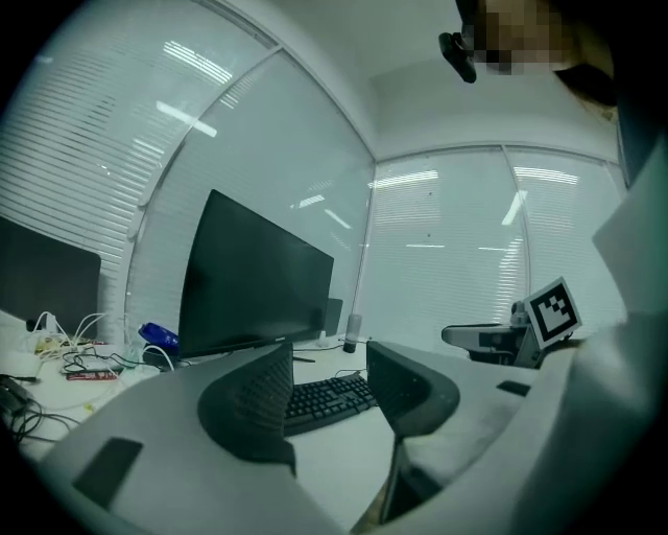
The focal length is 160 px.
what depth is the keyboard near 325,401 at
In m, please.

0.325 m

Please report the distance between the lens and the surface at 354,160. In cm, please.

111.7 cm

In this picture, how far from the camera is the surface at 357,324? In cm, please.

79.2 cm

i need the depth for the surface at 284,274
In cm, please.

50.4 cm

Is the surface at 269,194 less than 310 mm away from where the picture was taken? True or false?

False

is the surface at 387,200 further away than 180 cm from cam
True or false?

False

